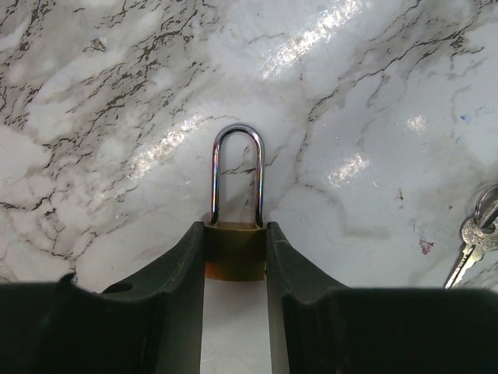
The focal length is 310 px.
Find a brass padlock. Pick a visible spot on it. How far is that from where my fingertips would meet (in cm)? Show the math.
Where the fingertips would meet: pixel (238, 229), depth ~ 14.9 cm
Brass padlock: pixel (236, 253), depth ~ 13.9 cm
Ahead = object depth - fingertip depth = 13.9 - 14.9 = -1.0 cm
Right of the fingertips ~ 0.0 cm
Down from the fingertips ~ 1.0 cm
Total distance = sqrt(ahead**2 + right**2 + down**2) = sqrt((-1.0)**2 + 0.0**2 + 1.0**2) = 1.4 cm
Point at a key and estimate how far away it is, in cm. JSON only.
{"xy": [479, 243], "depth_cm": 15.1}
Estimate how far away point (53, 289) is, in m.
0.036
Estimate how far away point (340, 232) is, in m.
0.153
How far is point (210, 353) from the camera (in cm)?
17.0
